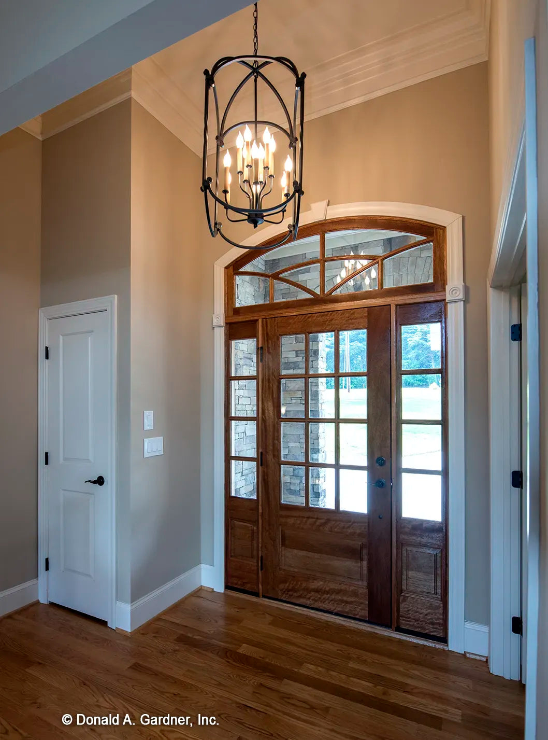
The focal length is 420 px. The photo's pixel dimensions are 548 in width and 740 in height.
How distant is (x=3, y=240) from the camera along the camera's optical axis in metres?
3.01

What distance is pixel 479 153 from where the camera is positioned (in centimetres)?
249

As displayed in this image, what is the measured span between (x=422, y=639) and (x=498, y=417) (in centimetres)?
147

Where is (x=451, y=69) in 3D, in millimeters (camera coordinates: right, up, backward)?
(1089, 1842, -2574)

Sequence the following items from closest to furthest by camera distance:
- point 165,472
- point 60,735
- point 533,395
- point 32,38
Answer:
point 533,395
point 32,38
point 60,735
point 165,472

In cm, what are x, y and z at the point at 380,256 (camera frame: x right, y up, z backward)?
(71, 75, -279)

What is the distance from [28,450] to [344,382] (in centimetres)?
237

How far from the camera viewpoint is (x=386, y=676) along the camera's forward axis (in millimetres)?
2268

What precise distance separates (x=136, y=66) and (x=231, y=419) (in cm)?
250

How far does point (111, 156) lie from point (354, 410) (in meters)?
2.42

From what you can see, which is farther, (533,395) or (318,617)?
(318,617)

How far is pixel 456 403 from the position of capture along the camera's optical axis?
2.49 m

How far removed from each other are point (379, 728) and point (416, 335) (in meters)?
2.04

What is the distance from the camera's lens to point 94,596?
9.46 ft

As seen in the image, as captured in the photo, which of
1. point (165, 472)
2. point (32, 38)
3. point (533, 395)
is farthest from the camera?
point (165, 472)

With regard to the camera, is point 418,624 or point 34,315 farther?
point 34,315

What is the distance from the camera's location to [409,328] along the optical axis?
8.78 feet

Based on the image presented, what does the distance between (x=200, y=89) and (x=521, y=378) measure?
2.89 metres

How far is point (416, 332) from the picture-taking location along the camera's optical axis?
266cm

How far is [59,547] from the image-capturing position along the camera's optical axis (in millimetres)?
3074

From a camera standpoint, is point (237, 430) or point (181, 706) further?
point (237, 430)

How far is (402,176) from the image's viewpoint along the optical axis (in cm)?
271

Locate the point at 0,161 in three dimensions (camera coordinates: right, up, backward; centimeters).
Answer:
(-195, 149, -298)
